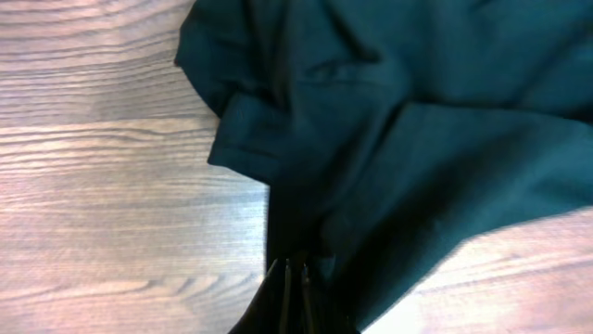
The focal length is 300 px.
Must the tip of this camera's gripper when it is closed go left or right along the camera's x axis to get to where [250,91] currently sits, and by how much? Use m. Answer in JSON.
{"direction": "left", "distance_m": 0.033}

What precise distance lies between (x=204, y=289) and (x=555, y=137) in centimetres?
33.0

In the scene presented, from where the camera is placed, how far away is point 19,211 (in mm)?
256

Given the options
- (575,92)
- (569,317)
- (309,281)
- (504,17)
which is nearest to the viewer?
(309,281)

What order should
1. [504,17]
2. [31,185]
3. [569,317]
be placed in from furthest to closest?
[569,317]
[31,185]
[504,17]

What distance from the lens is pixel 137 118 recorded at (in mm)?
223

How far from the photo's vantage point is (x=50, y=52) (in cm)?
20.1

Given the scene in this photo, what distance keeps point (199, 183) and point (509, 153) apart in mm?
244

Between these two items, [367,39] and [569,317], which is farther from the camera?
[569,317]

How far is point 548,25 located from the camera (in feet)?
0.668

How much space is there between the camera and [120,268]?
0.287 meters

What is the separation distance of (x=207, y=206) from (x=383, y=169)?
15.0 centimetres

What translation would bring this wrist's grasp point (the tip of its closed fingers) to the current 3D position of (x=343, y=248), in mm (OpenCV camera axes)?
(39, 33, 156)

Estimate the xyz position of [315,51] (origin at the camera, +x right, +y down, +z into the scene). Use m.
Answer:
(0.012, -0.079, 0.204)

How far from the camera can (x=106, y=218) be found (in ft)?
0.857

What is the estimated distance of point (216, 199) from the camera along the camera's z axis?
0.257 metres

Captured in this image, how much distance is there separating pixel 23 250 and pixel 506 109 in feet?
1.408

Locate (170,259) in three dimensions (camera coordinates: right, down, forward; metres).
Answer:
(-0.120, 0.087, 0.284)

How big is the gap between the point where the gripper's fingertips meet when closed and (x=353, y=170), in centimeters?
14.8

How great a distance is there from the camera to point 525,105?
0.225 meters

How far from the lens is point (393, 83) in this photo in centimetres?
21.4

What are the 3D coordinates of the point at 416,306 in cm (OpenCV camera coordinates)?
(12.9, 15.1, 32.4)

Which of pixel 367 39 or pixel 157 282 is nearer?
pixel 367 39

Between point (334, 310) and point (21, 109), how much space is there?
27.0 centimetres

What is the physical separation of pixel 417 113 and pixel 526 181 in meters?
0.105

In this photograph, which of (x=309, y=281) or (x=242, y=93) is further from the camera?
(x=242, y=93)

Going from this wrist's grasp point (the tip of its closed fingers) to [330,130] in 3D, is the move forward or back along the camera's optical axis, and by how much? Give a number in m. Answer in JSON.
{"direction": "forward", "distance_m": 0.131}
